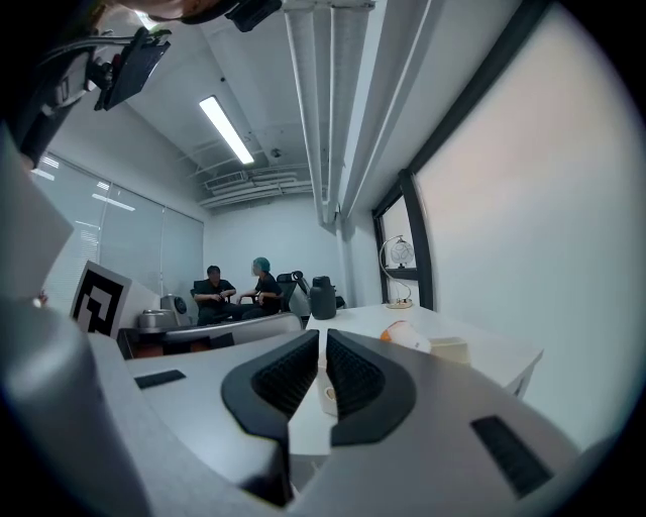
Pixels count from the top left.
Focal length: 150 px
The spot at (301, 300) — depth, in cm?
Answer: The camera sees the spot at (301, 300) at a depth of 291.3 centimetres.
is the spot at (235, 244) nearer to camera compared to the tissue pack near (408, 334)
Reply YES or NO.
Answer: NO
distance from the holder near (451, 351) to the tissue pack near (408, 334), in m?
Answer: As the crow flies, the holder near (451, 351) to the tissue pack near (408, 334) is 0.098 metres.
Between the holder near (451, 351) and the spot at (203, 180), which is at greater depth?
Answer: Of the holder near (451, 351) and the spot at (203, 180), the more distant from the viewpoint is the spot at (203, 180).
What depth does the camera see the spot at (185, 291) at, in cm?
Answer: The spot at (185, 291) has a depth from the camera of 232.6 centimetres.
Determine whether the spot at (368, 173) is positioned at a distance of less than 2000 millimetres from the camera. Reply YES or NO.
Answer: YES
